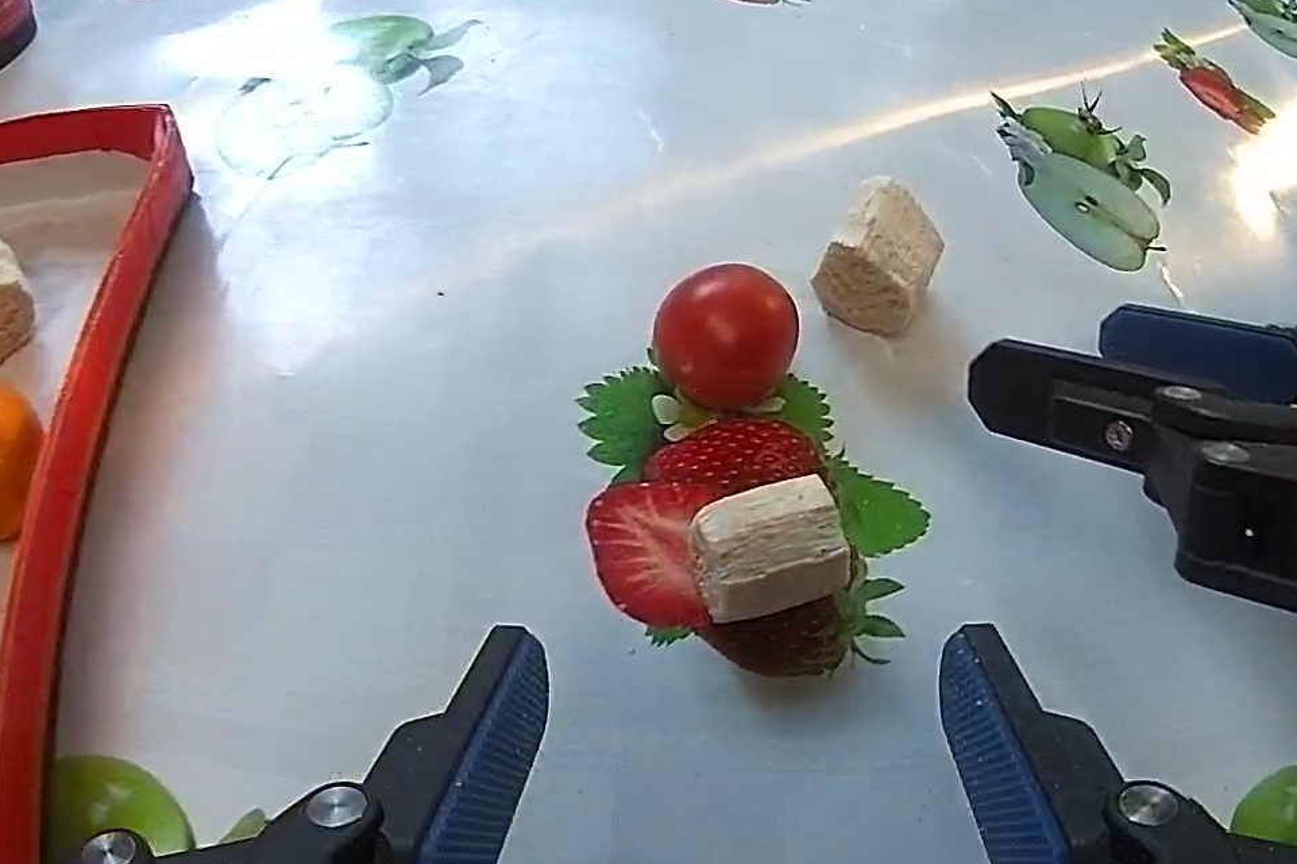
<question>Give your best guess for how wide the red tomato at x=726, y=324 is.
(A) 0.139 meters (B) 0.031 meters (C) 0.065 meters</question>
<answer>B</answer>
